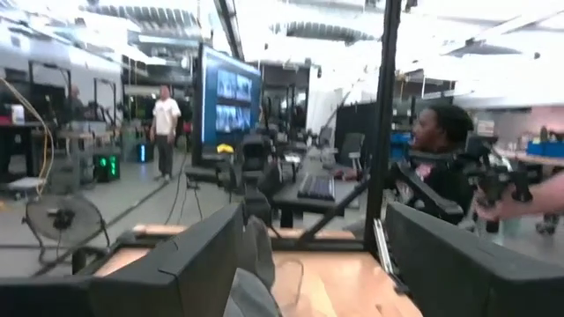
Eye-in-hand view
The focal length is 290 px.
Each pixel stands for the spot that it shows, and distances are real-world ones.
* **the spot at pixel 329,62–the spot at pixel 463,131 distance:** 4.09 m
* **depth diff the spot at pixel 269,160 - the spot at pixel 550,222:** -2.99 m
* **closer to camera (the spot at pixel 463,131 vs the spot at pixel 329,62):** The spot at pixel 463,131
